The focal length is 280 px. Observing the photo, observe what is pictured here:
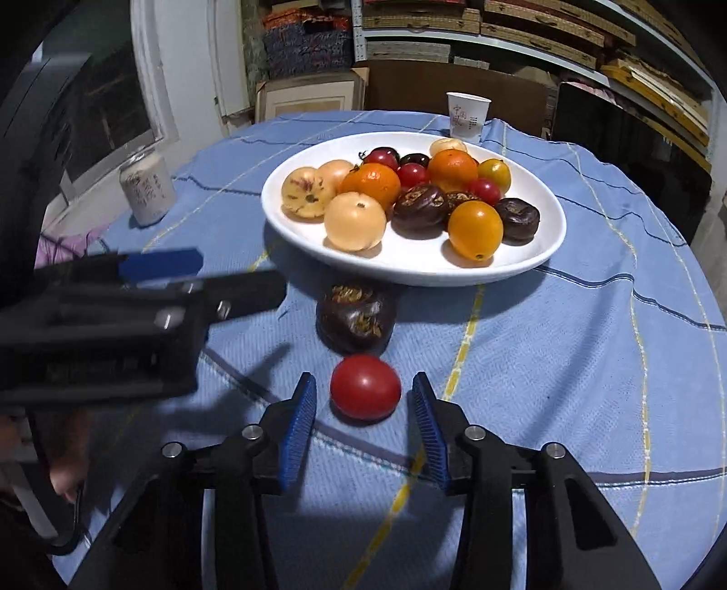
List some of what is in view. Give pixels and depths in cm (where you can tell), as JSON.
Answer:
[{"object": "pale drink can", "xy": [147, 188], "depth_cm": 23.2}, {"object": "dark water chestnut", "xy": [356, 317]}, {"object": "white oval plate", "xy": [288, 222]}, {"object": "white paper cup", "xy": [468, 113], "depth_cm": 33.9}, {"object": "red tomato", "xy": [365, 385], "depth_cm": 11.4}]

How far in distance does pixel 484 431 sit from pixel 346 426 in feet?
0.23

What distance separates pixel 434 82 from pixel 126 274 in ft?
4.39

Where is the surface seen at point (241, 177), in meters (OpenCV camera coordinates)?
(-0.164, -0.174, 0.314)

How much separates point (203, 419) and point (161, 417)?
0.03 meters

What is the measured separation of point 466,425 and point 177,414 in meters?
0.15

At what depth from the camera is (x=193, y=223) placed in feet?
0.82

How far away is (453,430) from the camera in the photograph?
0.261 feet

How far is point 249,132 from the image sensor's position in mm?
468

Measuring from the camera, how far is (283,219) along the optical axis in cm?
18.5

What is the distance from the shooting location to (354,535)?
0.293ft

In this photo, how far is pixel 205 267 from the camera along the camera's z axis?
0.20 meters

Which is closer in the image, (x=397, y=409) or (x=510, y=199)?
(x=397, y=409)

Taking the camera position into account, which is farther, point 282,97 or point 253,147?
point 282,97

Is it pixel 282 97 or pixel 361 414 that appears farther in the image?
pixel 282 97

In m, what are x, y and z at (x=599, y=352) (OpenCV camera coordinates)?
(0.147, 0.027, 0.129)

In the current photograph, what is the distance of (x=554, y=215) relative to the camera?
0.590ft

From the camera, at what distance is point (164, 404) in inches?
4.99
